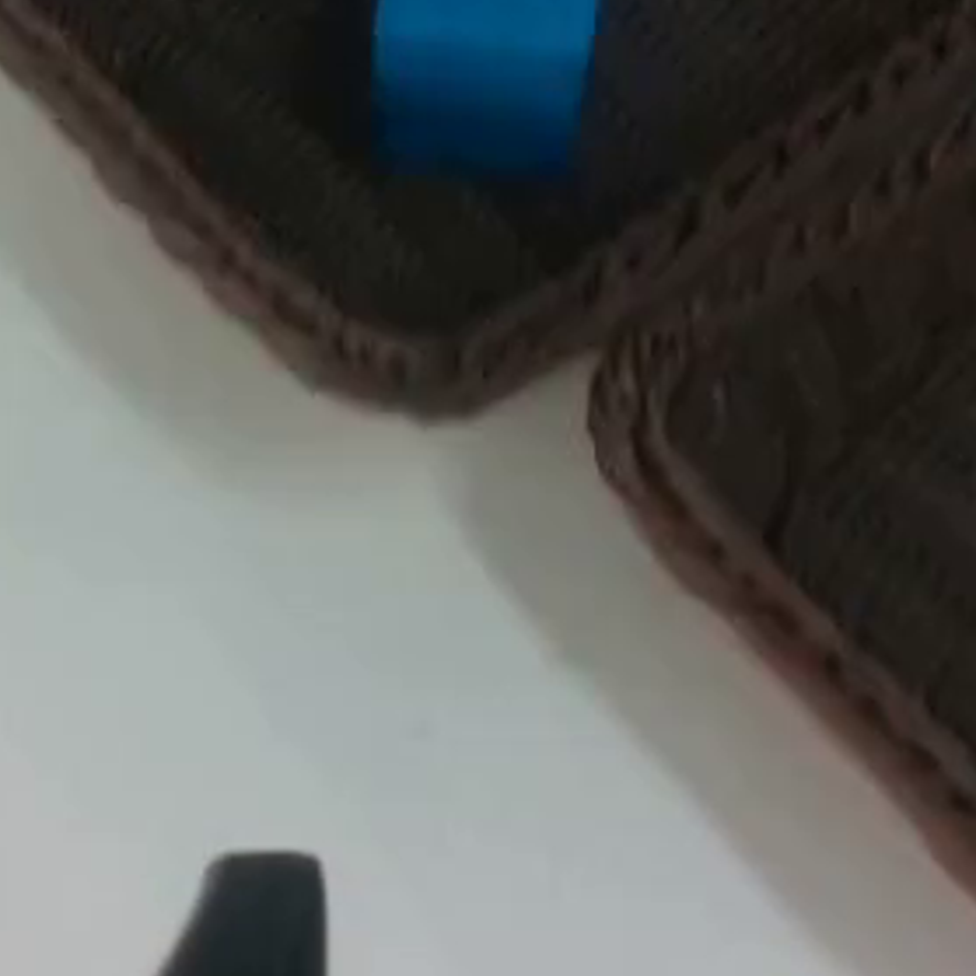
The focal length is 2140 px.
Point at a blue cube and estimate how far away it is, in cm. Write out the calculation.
Pixel: (491, 5)
Edges: (380, 10), (591, 42)
Span in the image = sqrt((591 - 380)^2 + (42 - 10)^2) = 213 px
True span ≈ 4.8 cm
Distance from the camera = focal length * true span / span in the image = 2140 * 4.8 / 213 = 48.2 cm
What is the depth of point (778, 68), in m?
0.539
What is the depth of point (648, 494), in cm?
43.0
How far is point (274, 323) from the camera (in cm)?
44.0
